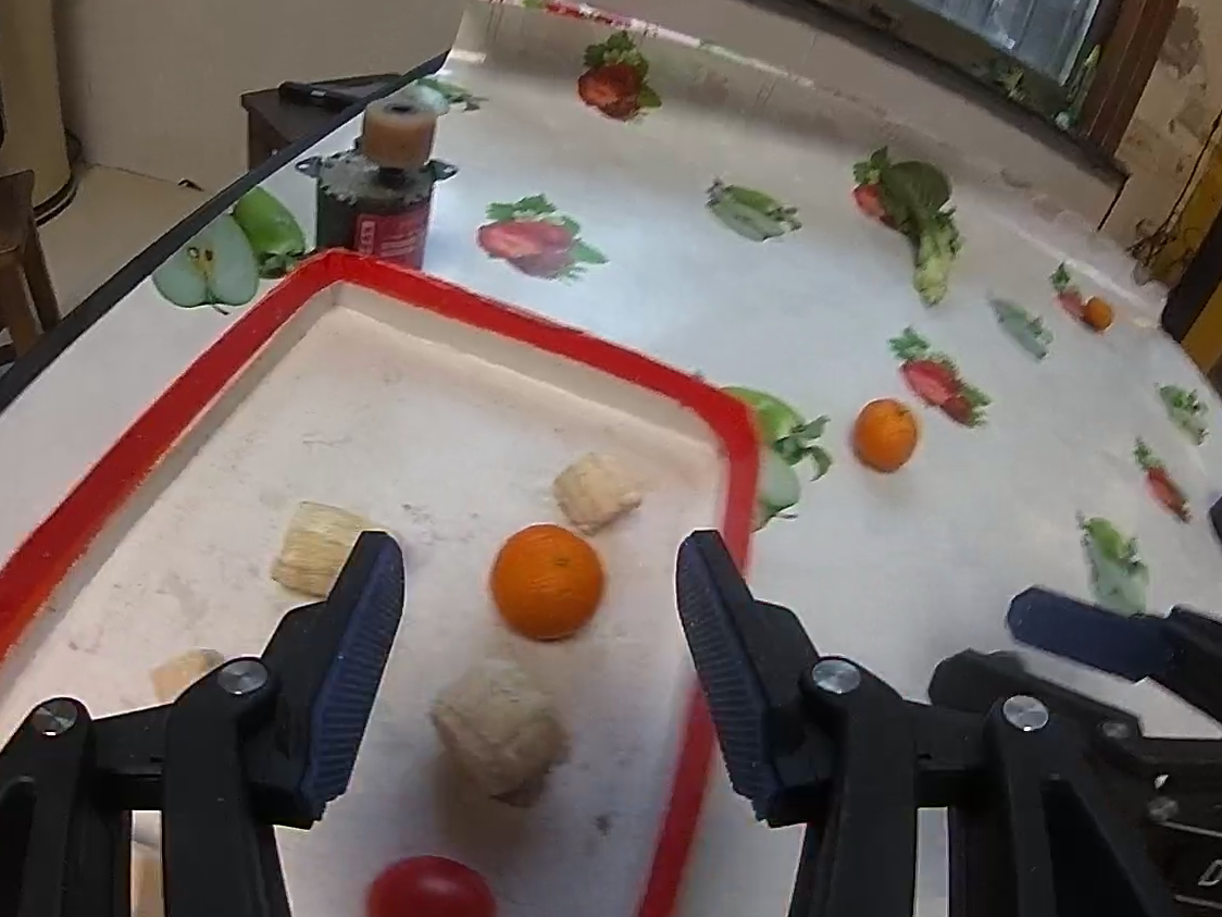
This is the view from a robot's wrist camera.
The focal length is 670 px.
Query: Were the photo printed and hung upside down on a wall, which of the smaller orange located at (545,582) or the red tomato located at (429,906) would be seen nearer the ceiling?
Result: The red tomato
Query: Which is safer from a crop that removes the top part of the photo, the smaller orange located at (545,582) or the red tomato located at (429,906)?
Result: The red tomato
